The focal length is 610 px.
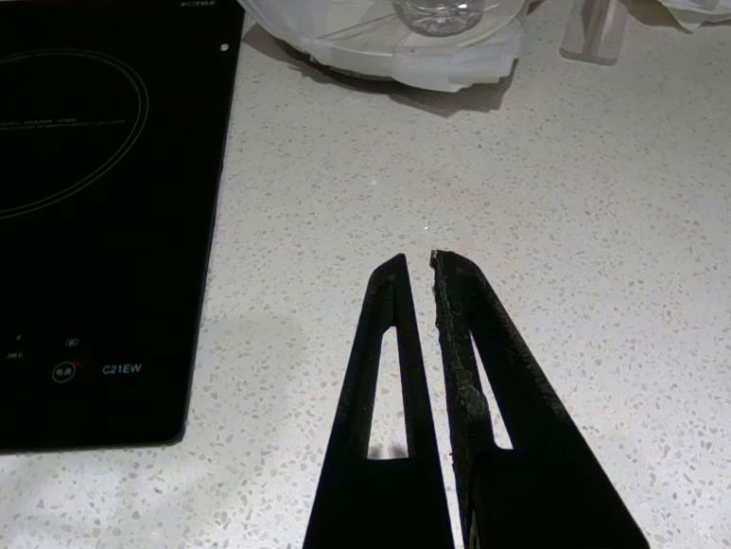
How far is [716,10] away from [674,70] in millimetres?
76

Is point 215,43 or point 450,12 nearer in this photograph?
point 450,12

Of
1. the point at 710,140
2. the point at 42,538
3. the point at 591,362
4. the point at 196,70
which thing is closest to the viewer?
the point at 42,538

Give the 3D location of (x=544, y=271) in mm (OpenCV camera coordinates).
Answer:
(107, -2, 365)

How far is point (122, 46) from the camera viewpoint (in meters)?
0.513

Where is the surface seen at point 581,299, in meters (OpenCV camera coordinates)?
(0.125, 0.015, 0.352)

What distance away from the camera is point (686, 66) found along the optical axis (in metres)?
0.476

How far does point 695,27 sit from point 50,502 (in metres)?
0.568

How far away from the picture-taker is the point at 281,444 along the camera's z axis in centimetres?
30.8

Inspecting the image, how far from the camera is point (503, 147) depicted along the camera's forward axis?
43.0 centimetres

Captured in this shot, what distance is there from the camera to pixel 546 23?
0.515 metres

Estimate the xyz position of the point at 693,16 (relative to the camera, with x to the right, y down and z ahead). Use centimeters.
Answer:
(26.8, -21.1, 49.7)

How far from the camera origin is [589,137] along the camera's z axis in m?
0.433

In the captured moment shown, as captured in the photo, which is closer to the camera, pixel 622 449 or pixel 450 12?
pixel 622 449

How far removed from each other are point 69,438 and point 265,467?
0.101m

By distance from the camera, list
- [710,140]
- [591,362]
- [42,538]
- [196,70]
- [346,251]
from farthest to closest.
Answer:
[196,70] → [710,140] → [346,251] → [591,362] → [42,538]

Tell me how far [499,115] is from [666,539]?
0.300 m

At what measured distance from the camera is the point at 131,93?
477mm

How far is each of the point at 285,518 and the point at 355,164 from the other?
0.238m

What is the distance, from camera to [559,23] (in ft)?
1.687

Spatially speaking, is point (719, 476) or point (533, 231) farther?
point (533, 231)

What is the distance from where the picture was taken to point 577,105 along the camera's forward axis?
453mm

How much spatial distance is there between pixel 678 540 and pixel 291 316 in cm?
22.5
